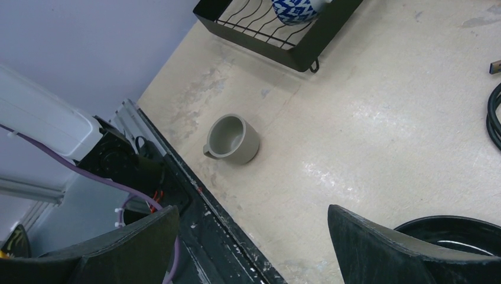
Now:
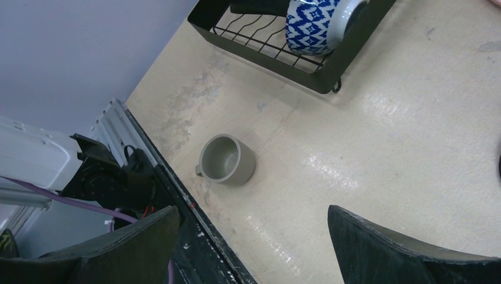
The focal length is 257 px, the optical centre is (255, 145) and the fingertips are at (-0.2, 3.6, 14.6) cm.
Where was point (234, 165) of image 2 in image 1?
[240, 140]
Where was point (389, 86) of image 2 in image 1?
[383, 64]
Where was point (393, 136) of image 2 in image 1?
[388, 107]
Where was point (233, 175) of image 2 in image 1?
[238, 149]
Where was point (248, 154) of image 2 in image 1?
[253, 133]
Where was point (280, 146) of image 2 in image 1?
[283, 126]
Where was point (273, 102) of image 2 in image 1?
[276, 88]
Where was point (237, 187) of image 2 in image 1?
[242, 166]
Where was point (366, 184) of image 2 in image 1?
[364, 152]
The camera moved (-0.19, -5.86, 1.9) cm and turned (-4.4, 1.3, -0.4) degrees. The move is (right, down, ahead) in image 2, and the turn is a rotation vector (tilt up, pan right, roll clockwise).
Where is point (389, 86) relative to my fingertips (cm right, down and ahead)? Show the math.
Match in image 1: (383, 64)
Lens distortion: small
Without the rotation = (383, 64) rotated by (4.4, -1.3, 0.4) degrees = (380, 44)
Parallax in y = 44 - 86 = -42 px
Pixels from centre = 44 - 145 = -101 px
Depth = (focal length * move down - pixels from centre * move ahead) / parallax = (257 * (-5.86) - (-101) * 1.9) / (-42) = (-1506.02 - (-191.9)) / (-42) = -1314.12 / (-42) = 31.3 cm
Right of the camera ≈ 16.5 cm
Down from the camera ≈ -7.3 cm
Offset = (right, down, depth) - fingertips = (16.5, -7.3, 31.3) - (-0.2, 3.6, 14.6) = (16.7, -10.9, 16.7) cm
Would the fingertips close on that exact spot? no
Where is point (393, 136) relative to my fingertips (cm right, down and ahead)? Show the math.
Match in image 1: (388, 107)
Lens distortion: small
Without the rotation = (388, 107) rotated by (4.4, -1.3, 0.4) degrees = (383, 88)
Parallax in y = 88 - 136 = -48 px
Pixels from centre = 88 - 145 = -57 px
Depth = (focal length * move down - pixels from centre * move ahead) / parallax = (257 * (-5.86) - (-57) * 1.9) / (-48) = (-1506.02 - (-108.3)) / (-48) = -1397.72 / (-48) = 29.1 cm
Right of the camera ≈ 15.8 cm
Down from the camera ≈ -1.0 cm
Offset = (right, down, depth) - fingertips = (15.8, -1.0, 29.1) - (-0.2, 3.6, 14.6) = (16.0, -4.6, 14.5) cm
Would the fingertips close on that exact spot? no
